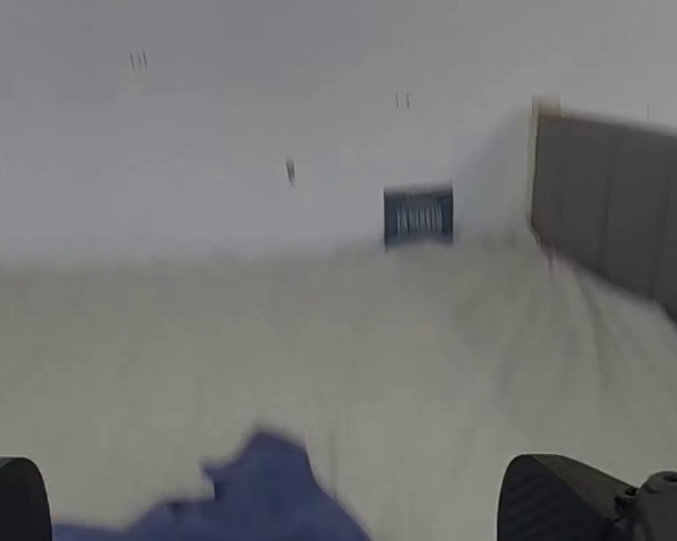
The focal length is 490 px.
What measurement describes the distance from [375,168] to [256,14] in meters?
0.457

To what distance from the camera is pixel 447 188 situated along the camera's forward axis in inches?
47.38

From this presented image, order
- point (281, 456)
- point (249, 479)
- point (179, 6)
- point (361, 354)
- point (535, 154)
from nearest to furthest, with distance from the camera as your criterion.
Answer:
point (249, 479) → point (281, 456) → point (361, 354) → point (179, 6) → point (535, 154)

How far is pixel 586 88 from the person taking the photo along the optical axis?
1155 mm

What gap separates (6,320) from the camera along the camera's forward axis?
0.763 m

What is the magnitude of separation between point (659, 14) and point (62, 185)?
1.690 meters

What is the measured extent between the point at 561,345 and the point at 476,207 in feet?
2.050

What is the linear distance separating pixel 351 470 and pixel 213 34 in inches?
37.28

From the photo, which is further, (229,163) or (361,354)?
(229,163)

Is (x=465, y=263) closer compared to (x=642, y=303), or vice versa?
(x=642, y=303)

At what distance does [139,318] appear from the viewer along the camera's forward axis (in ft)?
2.616

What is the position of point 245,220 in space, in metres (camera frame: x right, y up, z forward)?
(-0.224, 0.120, 1.166)

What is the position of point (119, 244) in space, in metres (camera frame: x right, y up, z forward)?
(-0.543, 0.059, 1.142)

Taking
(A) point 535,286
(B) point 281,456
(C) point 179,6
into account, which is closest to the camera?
(B) point 281,456

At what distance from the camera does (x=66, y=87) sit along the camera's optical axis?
99.0 centimetres

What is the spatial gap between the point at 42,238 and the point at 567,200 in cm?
124.5

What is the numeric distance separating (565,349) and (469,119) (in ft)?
2.263

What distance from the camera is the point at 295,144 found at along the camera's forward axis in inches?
44.03

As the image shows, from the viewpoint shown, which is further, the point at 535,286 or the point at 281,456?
the point at 535,286

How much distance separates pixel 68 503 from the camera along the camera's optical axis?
1.350 ft

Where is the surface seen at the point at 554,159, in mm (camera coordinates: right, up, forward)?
(478, 236, 1007)

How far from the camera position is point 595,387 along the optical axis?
56.6 centimetres

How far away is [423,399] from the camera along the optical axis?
1.932 feet
